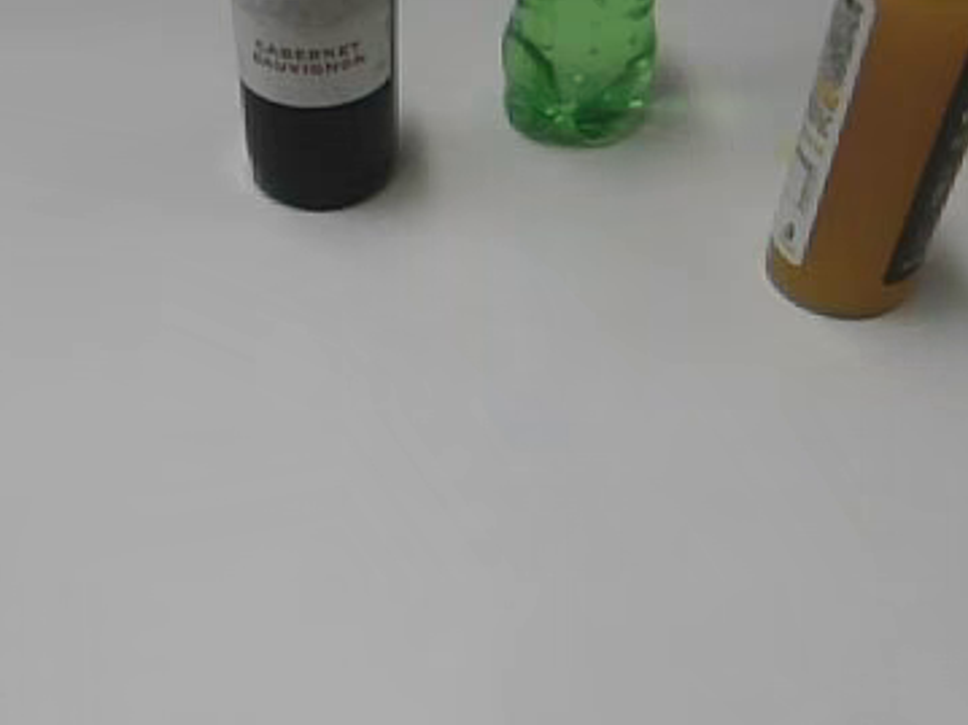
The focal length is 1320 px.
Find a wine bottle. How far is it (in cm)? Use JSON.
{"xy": [311, 41], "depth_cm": 48.9}
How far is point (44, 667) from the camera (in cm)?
40.9
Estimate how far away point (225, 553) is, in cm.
43.2
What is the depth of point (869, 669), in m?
0.39
